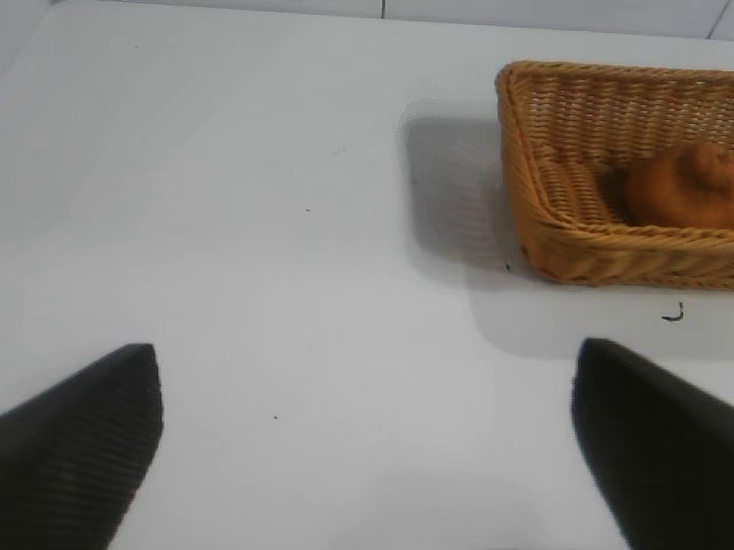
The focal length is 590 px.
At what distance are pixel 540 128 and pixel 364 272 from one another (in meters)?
0.21

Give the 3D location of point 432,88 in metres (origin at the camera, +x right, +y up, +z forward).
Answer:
(0.060, 0.173, 0.601)

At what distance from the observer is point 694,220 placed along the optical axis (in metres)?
0.45

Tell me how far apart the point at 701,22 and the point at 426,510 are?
2.130 feet

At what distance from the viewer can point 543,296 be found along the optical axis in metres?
0.45

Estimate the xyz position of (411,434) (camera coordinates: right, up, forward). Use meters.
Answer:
(0.023, -0.111, 0.373)

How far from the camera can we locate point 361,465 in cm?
35.8

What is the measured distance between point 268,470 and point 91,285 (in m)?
0.19

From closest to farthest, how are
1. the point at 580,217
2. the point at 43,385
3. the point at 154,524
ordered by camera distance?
the point at 154,524
the point at 43,385
the point at 580,217

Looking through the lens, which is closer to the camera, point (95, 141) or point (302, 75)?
point (95, 141)

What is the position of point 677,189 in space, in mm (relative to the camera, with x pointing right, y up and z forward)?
(234, 54, 459)

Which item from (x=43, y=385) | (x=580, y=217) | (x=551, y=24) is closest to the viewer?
(x=43, y=385)

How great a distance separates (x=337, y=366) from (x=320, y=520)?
0.323ft

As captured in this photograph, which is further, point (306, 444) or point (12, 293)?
point (12, 293)

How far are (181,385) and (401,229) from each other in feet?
0.68

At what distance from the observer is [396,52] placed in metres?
0.64

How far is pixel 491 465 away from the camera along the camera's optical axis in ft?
1.20

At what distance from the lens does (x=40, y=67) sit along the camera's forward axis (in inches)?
22.45

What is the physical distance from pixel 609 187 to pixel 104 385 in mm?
492

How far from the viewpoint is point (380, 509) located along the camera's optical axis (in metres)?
0.34

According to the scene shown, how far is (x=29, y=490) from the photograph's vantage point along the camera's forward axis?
7.9cm

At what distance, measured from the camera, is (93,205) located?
0.47 m

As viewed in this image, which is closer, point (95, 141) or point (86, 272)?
point (86, 272)
